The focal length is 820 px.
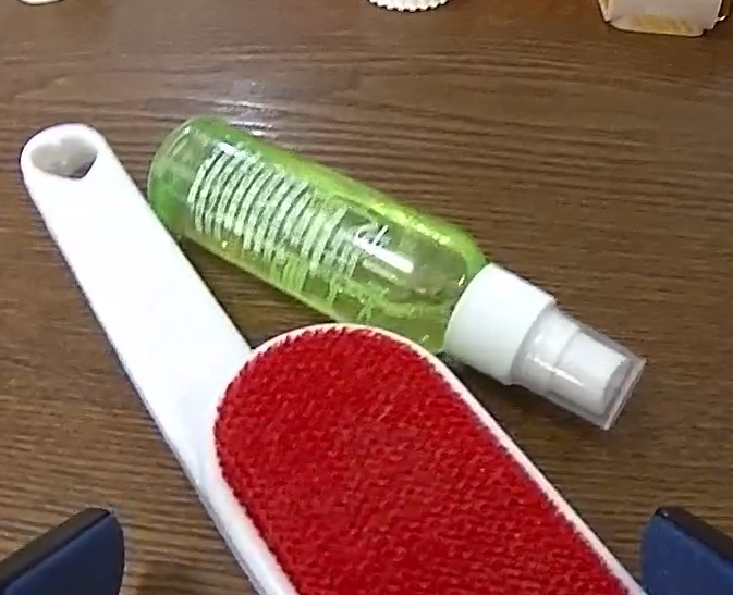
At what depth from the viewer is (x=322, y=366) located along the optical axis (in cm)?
16.3

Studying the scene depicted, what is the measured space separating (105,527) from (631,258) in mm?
155

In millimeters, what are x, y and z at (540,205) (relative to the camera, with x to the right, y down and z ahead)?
(50, -27, 230)

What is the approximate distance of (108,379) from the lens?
19.8 centimetres

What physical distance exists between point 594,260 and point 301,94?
114 mm

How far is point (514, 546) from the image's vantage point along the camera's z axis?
5.37 inches

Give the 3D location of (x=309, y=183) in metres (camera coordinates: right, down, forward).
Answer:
(-0.014, -0.028, 0.197)

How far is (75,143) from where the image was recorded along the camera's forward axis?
0.729ft

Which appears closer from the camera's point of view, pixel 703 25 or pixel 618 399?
pixel 618 399

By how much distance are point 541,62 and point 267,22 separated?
0.104 m

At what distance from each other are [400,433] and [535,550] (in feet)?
0.112

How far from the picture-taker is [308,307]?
209mm

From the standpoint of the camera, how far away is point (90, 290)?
0.187m

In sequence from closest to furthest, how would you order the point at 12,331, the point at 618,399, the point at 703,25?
1. the point at 618,399
2. the point at 12,331
3. the point at 703,25

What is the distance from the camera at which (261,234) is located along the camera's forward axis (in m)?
0.192

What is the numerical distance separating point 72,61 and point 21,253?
10.1 cm

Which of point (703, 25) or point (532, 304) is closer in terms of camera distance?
point (532, 304)

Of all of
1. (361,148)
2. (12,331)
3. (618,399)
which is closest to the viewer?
(618,399)

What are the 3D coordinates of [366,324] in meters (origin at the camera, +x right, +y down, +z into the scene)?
(0.000, 0.006, 0.183)

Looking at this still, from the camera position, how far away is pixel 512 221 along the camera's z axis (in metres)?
0.226

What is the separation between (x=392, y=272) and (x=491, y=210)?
60 mm

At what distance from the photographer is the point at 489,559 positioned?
13.5 cm

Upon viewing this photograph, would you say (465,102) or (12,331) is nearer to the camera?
(12,331)
